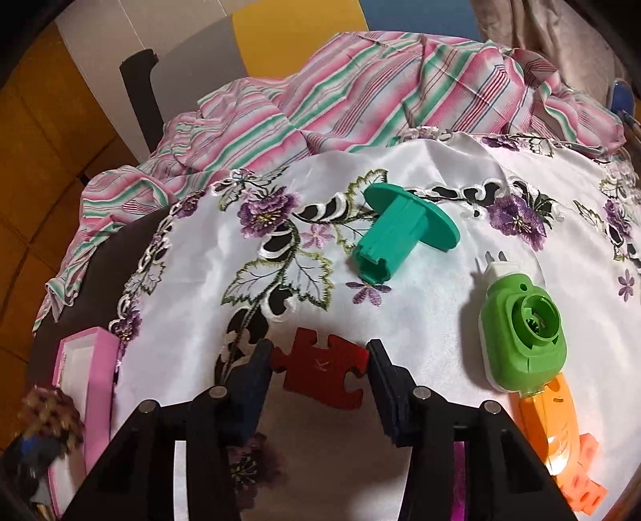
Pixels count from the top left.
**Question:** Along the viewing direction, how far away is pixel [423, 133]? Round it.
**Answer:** 27 cm

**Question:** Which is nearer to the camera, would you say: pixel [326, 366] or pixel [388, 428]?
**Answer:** pixel [388, 428]

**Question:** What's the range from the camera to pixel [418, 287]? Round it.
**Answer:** 15 cm

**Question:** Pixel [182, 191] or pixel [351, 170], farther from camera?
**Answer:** pixel [182, 191]

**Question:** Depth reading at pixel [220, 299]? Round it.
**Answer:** 19 cm

